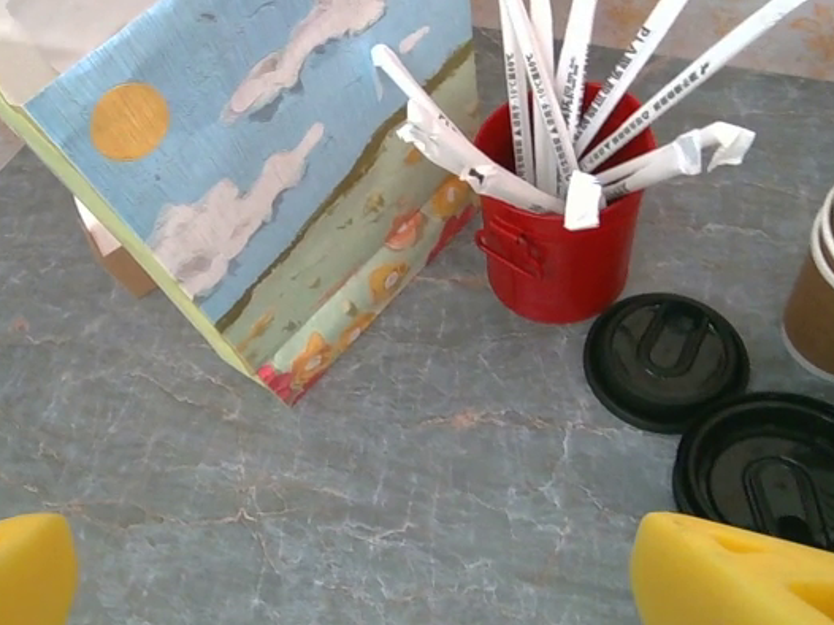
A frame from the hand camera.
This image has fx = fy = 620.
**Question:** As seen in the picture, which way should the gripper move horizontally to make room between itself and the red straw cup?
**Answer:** left

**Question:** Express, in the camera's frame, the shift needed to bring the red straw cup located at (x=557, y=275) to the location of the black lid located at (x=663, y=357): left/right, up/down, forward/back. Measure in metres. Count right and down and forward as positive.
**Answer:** (+0.065, +0.047, +0.007)

